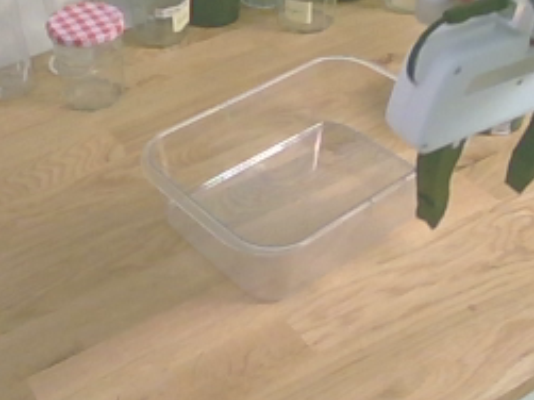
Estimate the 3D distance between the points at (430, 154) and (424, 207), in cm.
5.7
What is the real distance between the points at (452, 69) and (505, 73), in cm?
5.5
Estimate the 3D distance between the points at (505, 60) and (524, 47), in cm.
1.5
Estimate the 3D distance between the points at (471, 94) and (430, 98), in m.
0.03
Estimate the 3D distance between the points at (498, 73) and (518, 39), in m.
0.03
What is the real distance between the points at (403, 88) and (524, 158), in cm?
17.5
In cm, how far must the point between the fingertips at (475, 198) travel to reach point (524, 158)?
4.8
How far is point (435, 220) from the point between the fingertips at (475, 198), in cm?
4.8
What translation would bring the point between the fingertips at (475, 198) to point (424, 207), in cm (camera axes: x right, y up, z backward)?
-4.5, -0.5, 1.7
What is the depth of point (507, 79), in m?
0.53
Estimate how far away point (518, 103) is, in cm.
54.6
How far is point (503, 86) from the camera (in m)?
0.53
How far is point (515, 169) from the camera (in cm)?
64.3
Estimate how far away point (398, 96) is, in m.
0.53
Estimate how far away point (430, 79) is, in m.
0.50
